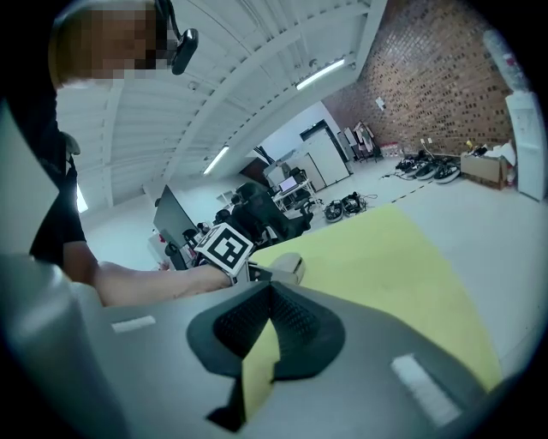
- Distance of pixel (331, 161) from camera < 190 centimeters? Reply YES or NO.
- NO
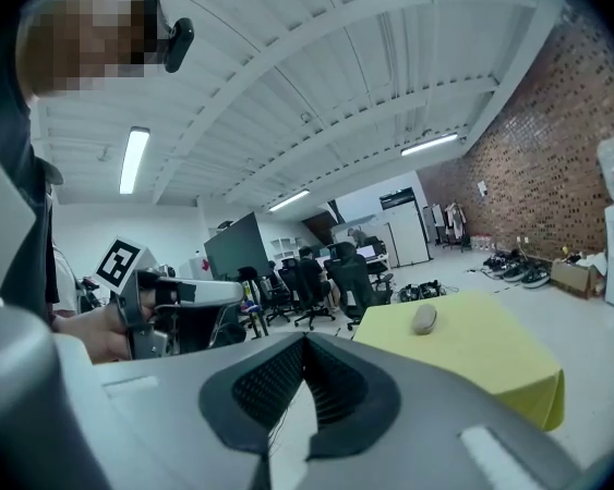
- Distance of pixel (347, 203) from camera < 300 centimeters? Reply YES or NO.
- NO
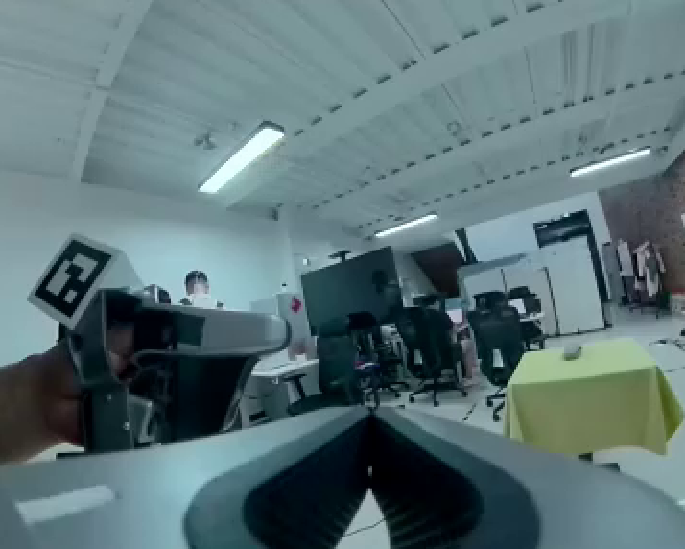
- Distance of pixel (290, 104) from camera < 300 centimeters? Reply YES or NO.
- YES
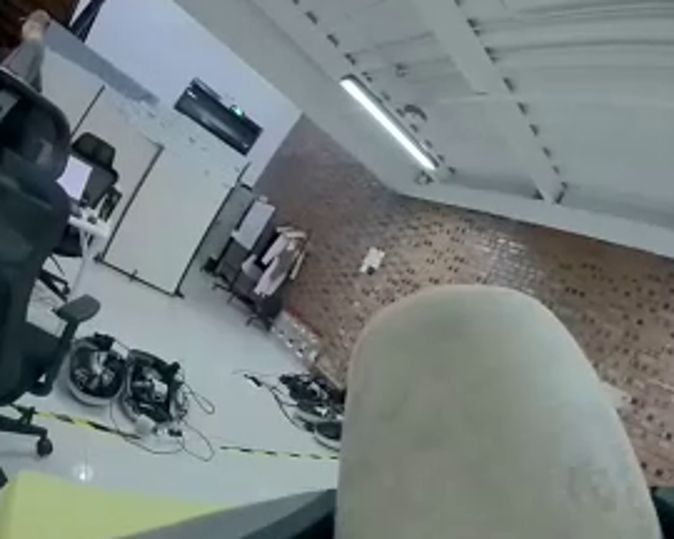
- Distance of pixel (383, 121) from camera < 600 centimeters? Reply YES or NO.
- YES
